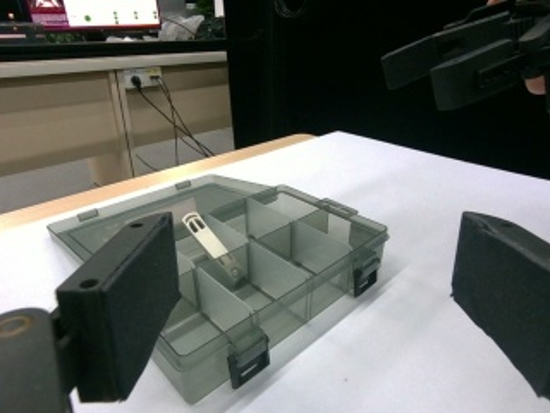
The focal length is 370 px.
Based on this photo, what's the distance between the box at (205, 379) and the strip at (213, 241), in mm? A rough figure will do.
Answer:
123
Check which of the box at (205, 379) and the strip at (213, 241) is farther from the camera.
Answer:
strip
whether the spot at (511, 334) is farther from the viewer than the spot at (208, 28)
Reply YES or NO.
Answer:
NO
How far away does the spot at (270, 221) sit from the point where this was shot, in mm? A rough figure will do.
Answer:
340
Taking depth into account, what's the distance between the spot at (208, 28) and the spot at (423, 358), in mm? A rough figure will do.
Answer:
1671
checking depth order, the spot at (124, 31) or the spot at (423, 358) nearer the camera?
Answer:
spot at (423, 358)
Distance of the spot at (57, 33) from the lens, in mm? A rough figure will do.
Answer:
1389
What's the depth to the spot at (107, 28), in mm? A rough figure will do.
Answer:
1468
